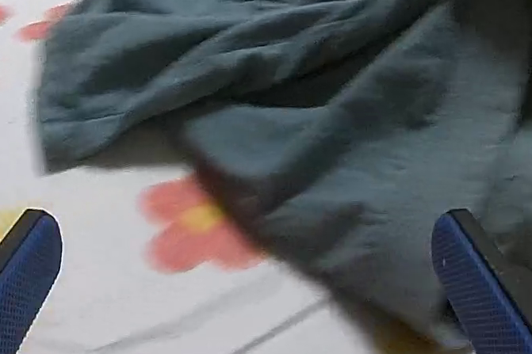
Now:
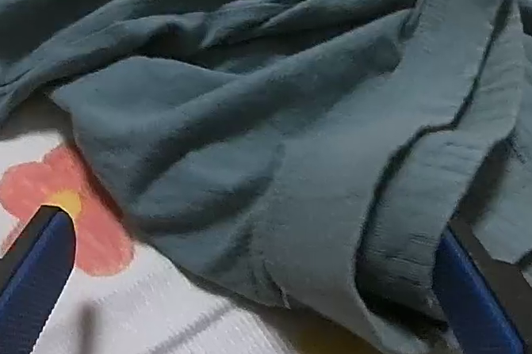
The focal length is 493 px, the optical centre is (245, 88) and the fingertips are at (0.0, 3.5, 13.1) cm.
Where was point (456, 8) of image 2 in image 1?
[491, 80]
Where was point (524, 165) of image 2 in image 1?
out of view
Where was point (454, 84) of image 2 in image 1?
[487, 139]
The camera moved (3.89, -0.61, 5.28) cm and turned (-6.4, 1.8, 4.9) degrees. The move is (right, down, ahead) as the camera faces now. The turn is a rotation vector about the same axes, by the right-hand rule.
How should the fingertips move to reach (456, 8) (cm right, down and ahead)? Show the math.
Match in image 1: (491, 80)
Lens distortion: too large to triangulate
Depth by eye ~ 15.6 cm
Right of the camera ~ 7.2 cm
Down from the camera ~ -2.7 cm
From the fingertips = (right, down, depth) - fingertips = (7.2, -2.7, 15.6) - (0.0, 3.5, 13.1) = (7.2, -6.2, 2.5) cm
Would closing now pinch that exact spot? no
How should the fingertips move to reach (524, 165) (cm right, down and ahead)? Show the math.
Match in image 1: out of view, so can't triangulate
Depth by eye ~ 15.2 cm
Right of the camera ~ 9.8 cm
Down from the camera ~ 2.7 cm
From the fingertips = (right, down, depth) - fingertips = (9.8, 2.7, 15.2) - (0.0, 3.5, 13.1) = (9.8, -0.8, 2.1) cm
Would closing now pinch that exact spot? no
